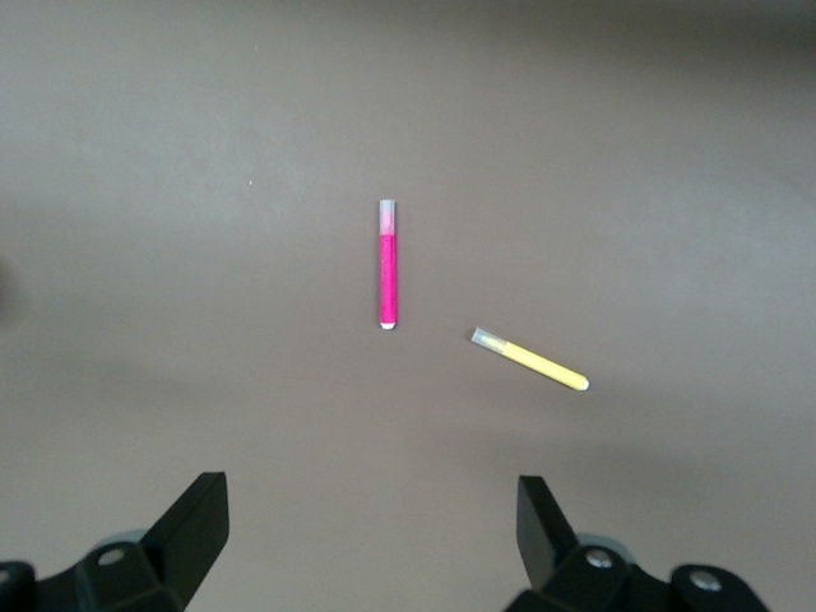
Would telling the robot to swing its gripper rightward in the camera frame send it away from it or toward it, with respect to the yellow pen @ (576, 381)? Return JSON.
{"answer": "toward it"}

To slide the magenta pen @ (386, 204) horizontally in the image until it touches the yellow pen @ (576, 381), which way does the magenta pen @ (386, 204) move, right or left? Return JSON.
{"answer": "right"}

